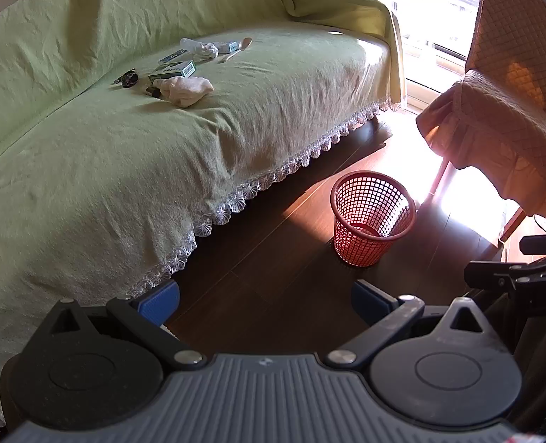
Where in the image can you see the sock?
[186, 89]

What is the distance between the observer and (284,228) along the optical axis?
31.61 inches

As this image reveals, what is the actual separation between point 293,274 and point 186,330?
0.325m

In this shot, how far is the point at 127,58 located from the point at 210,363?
1.051 m

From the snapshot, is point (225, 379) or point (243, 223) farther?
point (243, 223)

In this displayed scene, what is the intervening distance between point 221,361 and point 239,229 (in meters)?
0.744

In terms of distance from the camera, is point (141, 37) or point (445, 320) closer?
point (445, 320)

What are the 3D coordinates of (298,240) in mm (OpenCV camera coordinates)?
(76, 56, 777)

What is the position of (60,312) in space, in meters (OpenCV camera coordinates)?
(-0.083, 0.035, 0.073)

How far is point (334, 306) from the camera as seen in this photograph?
65.2 centimetres

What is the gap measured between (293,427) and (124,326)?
6.7 cm

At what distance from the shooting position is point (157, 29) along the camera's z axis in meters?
0.739

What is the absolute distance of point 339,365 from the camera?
6.0 centimetres

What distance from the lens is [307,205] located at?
2.801 feet

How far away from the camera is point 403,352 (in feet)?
0.197

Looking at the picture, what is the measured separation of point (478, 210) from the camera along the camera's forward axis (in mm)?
832

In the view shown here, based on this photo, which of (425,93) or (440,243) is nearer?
(440,243)

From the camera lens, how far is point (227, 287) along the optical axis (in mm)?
687
